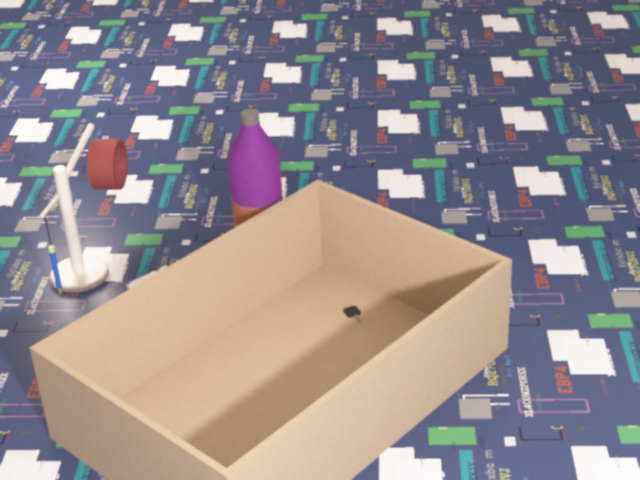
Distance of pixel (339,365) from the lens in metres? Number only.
1.8
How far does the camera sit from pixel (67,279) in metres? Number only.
2.0
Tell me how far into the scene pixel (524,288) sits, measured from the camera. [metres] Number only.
2.0
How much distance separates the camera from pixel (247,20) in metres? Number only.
3.1
